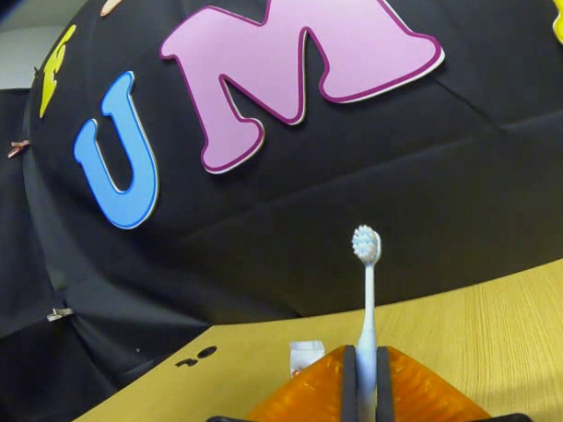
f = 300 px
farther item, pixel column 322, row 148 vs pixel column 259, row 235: pixel column 259, row 235
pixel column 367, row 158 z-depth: 33.1 cm
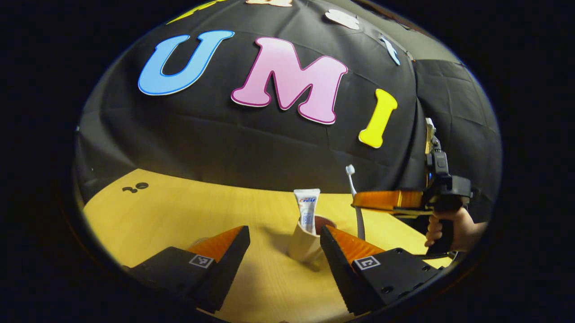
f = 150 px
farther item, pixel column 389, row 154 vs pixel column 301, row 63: pixel column 389, row 154
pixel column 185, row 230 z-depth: 22.9 cm
